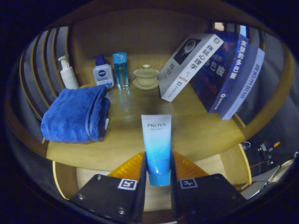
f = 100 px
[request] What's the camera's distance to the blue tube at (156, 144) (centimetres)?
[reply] 12.3
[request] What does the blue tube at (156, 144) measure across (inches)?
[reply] 1.3
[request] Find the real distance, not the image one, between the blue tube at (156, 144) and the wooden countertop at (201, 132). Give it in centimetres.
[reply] 14.3
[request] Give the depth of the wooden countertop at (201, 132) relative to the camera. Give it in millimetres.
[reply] 223
